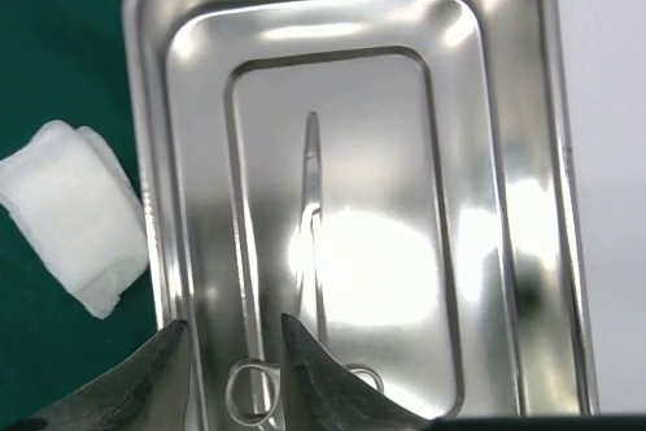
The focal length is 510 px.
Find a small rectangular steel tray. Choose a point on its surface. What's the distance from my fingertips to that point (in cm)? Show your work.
Where the fingertips would meet: at (233, 329), depth ≈ 14.9 cm
Small rectangular steel tray: at (369, 90), depth ≈ 22.9 cm
Ahead = object depth − fingertip depth = 22.9 − 14.9 = 8.0 cm
Right of the fingertips ≈ 5.8 cm
Down from the fingertips ≈ -9.7 cm
Straight-line distance = √(ahead² + right² + down²) = √(8.0² + 5.8² + (-9.7)²) = 13.8 cm
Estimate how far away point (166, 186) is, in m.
0.206
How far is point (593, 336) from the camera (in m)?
0.228
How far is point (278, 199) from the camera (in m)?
0.231
